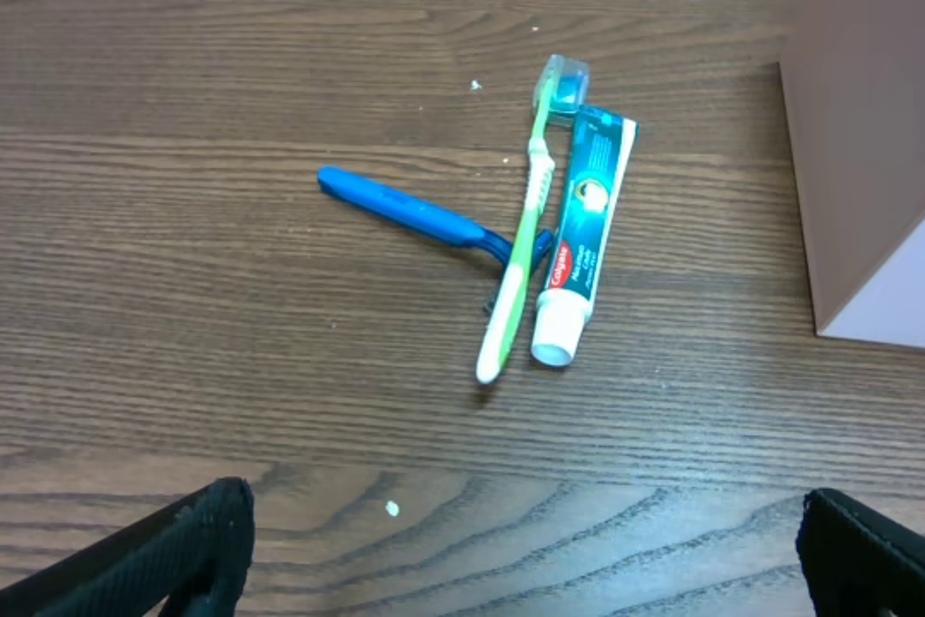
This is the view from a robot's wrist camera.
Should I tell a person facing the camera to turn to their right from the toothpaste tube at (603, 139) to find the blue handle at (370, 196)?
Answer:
yes
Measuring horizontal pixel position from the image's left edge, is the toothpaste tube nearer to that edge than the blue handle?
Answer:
no
